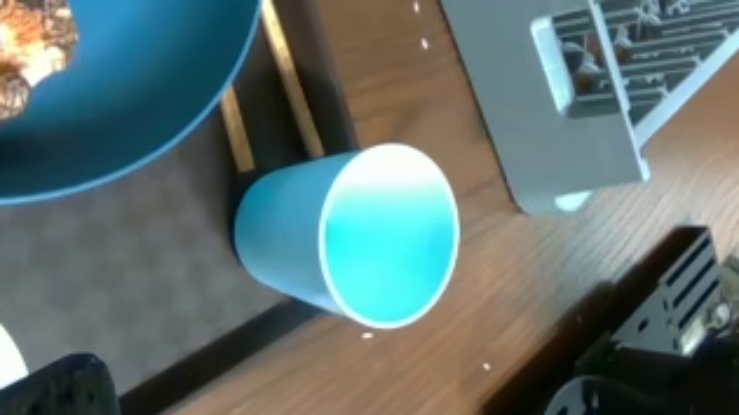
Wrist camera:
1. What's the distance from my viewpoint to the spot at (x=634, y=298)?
0.576 metres from the camera.
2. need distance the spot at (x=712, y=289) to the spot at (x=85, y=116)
Close to 0.541 metres.
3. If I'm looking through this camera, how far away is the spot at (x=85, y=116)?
Looks like 0.317 metres.
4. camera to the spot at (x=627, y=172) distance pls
The depth is 0.431 metres.
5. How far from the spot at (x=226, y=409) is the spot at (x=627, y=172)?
Roughly 0.248 metres.
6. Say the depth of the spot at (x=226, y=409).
About 0.377 metres.
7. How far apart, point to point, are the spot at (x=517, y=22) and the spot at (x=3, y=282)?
Close to 0.284 metres.
